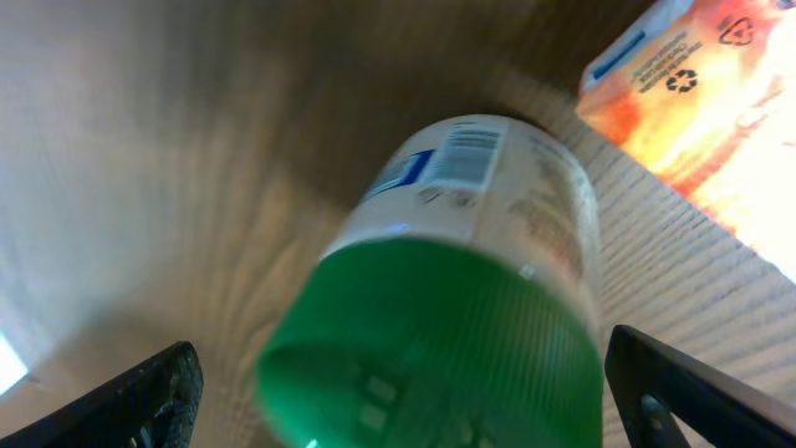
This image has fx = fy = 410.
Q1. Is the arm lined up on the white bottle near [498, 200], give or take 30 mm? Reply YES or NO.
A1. NO

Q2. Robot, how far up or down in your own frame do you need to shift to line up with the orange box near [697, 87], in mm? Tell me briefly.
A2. Estimate: 63 mm up.

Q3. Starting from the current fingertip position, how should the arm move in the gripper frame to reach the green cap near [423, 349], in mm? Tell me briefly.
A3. That's 5 mm right, 27 mm up and 23 mm back.

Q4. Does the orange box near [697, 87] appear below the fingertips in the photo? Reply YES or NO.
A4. NO.

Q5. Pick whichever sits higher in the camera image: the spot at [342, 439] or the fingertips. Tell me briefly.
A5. The fingertips are higher in the camera image.

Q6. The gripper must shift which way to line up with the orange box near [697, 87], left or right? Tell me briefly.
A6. From what I can see, right.

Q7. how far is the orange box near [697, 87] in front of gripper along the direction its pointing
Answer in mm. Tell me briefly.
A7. It's 10 mm.

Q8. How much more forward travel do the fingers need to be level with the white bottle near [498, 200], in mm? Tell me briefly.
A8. The white bottle near [498, 200]: 10 mm.

